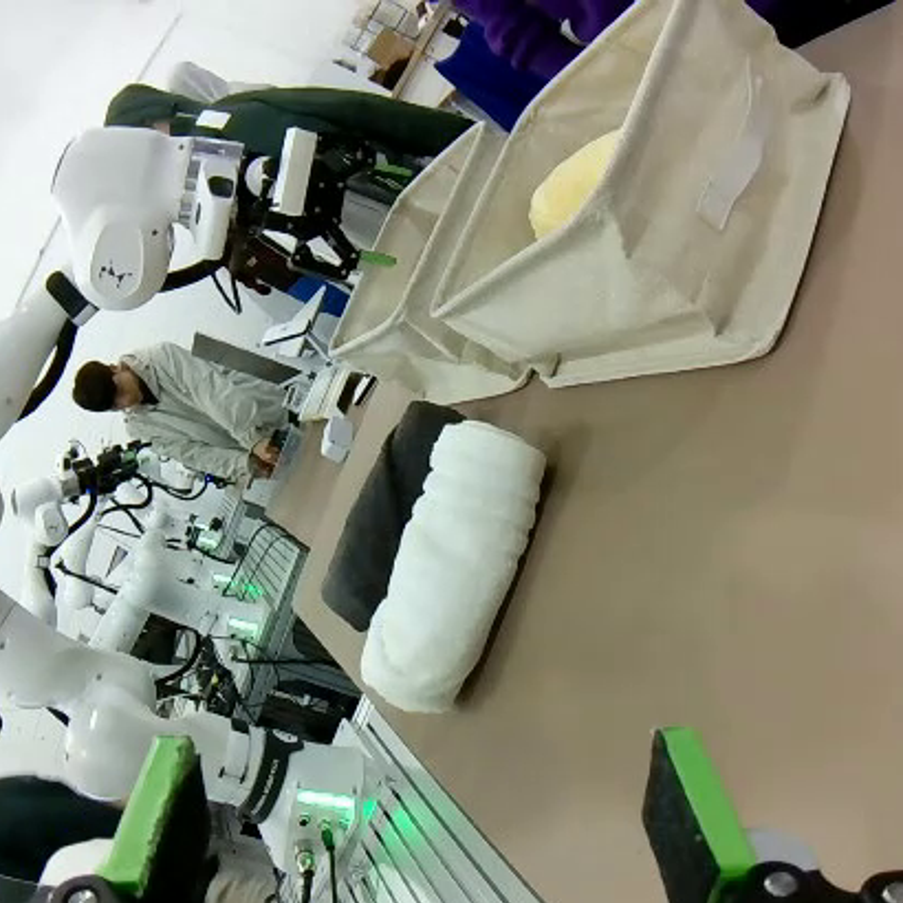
Q1. Is the white towel at column 474, row 512 over 6 in wide? Answer in JSON.
A1. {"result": false}

Q2. The location of the dark grey towel at column 357, row 578: how do I move the white towel at column 474, row 512 there, using the camera's left/right, up/down and forward/back? Report lengths in inches. Use signs: + is right and up and forward. Answer in JSON.
A2. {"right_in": -3.8, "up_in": -2.1, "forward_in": 6.2}

